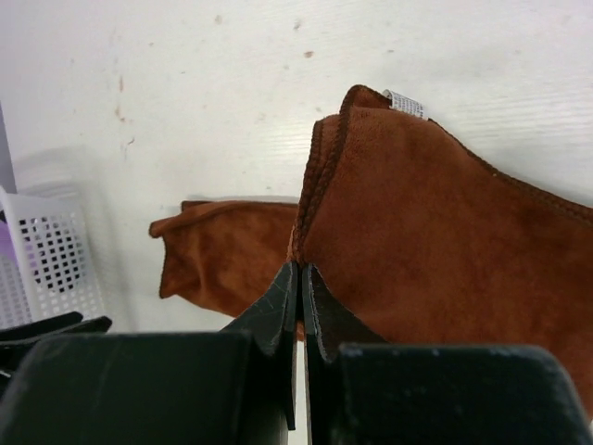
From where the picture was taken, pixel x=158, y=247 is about 45 centimetres away.
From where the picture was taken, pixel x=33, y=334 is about 37 centimetres away.
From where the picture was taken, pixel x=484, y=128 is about 26 centimetres away.
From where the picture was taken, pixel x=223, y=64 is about 35 centimetres away.
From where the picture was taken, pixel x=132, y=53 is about 41 centimetres away.
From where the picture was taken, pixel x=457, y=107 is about 26 centimetres away.
